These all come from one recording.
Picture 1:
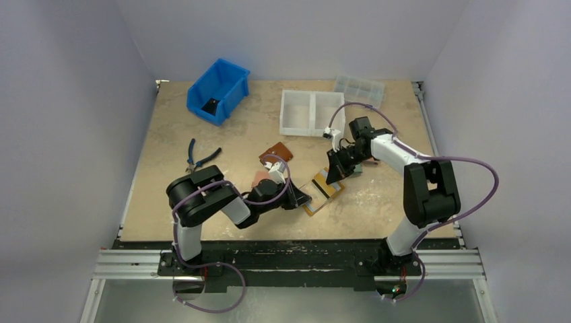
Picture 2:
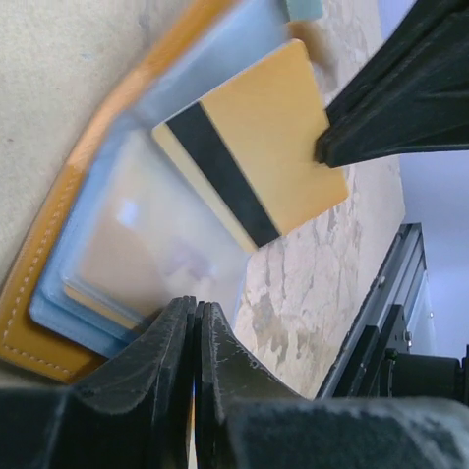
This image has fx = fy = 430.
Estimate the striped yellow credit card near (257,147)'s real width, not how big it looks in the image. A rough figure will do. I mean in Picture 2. 0.05 meters
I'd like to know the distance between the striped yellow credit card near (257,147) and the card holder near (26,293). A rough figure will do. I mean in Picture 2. 0.09 meters
